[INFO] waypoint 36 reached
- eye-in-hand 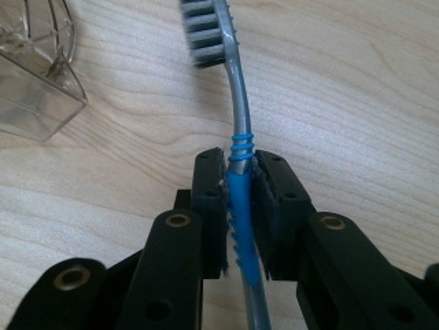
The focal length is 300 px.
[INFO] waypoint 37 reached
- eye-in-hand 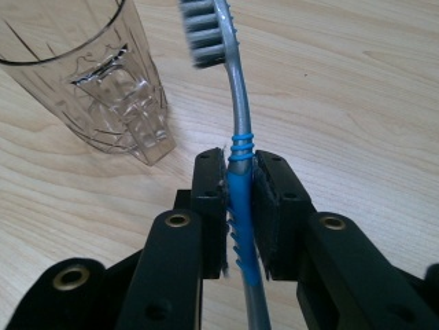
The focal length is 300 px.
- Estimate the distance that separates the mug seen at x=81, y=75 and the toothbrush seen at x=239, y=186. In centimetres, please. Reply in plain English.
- Looks like 9.5 centimetres.
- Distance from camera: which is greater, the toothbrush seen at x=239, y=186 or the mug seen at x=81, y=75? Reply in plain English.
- The farther one is the mug.
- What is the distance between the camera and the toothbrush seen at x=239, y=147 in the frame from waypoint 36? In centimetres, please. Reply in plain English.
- Close to 9.6 centimetres.
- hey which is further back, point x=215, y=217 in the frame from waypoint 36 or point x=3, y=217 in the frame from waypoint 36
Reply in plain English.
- Point x=3, y=217 in the frame from waypoint 36, I'd say.
